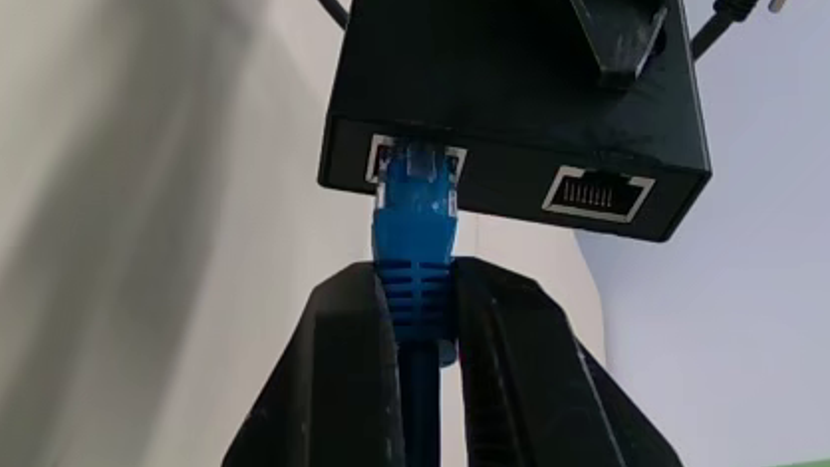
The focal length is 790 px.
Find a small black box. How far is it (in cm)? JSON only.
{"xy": [451, 64], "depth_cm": 11.4}
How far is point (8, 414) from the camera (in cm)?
13.9
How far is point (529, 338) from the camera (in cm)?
7.6
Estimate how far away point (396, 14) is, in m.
0.117
